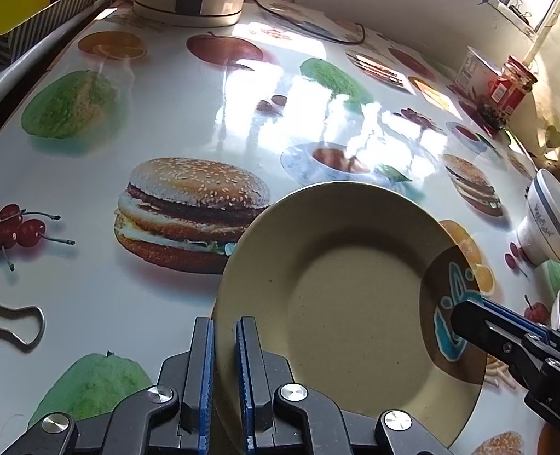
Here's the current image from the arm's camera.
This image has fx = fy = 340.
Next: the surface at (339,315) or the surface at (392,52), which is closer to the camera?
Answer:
surface at (339,315)
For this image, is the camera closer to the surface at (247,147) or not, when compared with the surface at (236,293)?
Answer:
No
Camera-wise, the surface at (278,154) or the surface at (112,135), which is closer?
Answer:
surface at (112,135)
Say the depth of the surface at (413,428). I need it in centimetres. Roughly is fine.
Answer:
6
